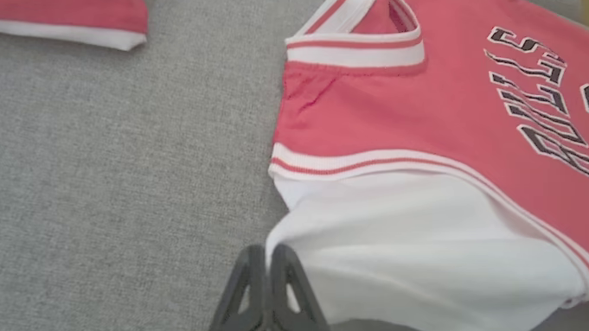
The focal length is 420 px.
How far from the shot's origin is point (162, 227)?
0.542ft

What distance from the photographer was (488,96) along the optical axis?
279 millimetres

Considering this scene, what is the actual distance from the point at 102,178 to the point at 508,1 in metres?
0.37

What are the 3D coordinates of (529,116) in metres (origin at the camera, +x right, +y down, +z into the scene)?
(0.148, -0.030, 0.281)

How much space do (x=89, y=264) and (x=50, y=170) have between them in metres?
0.04

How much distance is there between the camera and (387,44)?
0.26 m

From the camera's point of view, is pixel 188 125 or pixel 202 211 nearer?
pixel 202 211

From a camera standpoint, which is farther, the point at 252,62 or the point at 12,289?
the point at 252,62

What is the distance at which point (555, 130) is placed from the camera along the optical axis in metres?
0.28

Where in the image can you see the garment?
(405, 254)

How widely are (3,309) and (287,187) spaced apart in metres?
0.12

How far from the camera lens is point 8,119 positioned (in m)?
0.17

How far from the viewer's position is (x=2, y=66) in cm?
18.5

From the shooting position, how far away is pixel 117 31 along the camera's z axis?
20.2 centimetres

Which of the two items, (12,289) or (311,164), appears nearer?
(12,289)

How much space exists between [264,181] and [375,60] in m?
0.11

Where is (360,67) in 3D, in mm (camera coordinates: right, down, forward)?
(36, -53, 244)

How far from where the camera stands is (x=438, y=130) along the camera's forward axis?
23.0 cm
